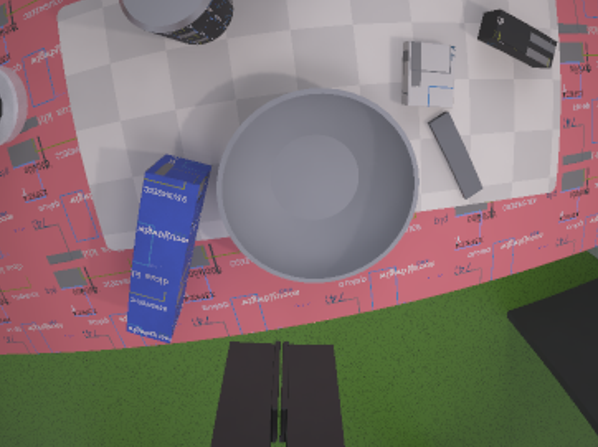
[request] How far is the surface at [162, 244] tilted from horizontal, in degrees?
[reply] 0
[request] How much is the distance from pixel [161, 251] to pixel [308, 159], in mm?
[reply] 162
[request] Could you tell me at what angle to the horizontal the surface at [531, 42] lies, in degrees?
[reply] 0
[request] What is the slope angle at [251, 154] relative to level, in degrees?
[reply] 39
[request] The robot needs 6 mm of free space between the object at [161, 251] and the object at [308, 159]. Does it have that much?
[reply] yes
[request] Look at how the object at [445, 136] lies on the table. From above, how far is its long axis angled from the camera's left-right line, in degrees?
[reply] 57
